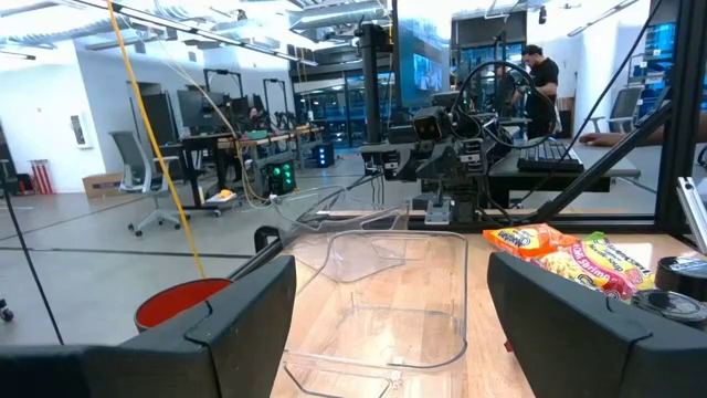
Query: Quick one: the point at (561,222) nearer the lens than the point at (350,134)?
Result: Yes.
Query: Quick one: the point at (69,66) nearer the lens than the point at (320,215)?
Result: No.
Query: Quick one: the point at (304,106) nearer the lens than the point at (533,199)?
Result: No.
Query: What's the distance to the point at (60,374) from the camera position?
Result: Approx. 3.6 centimetres.
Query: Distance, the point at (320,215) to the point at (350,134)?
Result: Approx. 477.5 centimetres.
